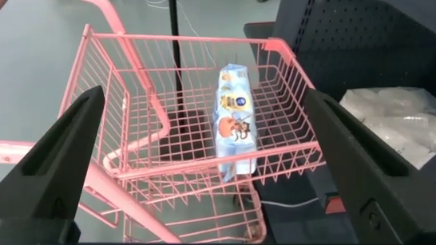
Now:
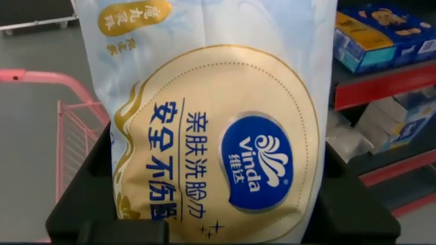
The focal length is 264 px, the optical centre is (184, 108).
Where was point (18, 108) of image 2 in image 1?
[57, 60]
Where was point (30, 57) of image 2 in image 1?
[78, 14]
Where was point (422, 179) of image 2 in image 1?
out of view
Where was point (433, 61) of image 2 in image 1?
out of view
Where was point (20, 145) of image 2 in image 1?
[52, 94]
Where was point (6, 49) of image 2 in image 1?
[57, 5]
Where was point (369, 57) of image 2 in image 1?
out of view
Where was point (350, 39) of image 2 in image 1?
out of view
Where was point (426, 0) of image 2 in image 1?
out of view
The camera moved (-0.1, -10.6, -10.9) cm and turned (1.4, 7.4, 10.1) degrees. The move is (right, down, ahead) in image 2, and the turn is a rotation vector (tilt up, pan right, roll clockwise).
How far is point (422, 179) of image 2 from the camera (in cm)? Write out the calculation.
In image 1: out of view, so can't triangulate
Depth by eye ≈ 115.0 cm
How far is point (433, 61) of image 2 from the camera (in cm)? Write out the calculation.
In image 1: out of view, so can't triangulate
Depth by eye ≈ 43.3 cm
